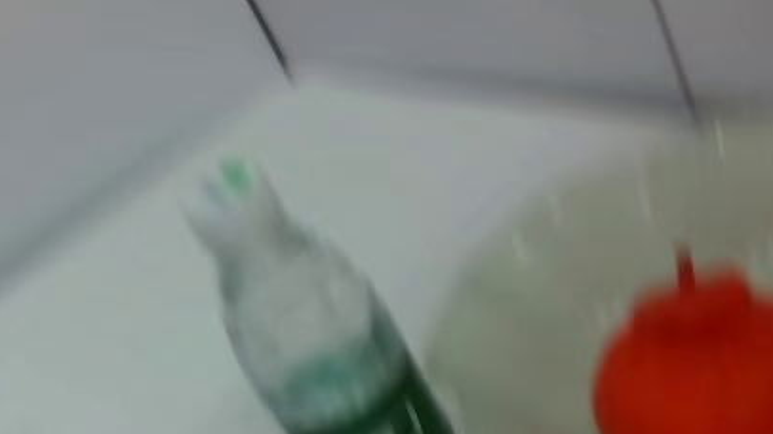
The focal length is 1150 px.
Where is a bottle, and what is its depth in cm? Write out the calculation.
Position in the image: (351, 387)
Opposite edges: (260, 396), (391, 312)
Apparent size = sqrt((391 - 260)^2 + (396 - 312)^2) = 156 px
Real size ≈ 5.9 cm
Distance = focal length * real size / apparent size = 1150 * 5.9 / 156 = 43.5 cm
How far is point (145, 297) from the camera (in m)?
0.779
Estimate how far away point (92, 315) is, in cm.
79.8
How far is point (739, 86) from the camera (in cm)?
58.7
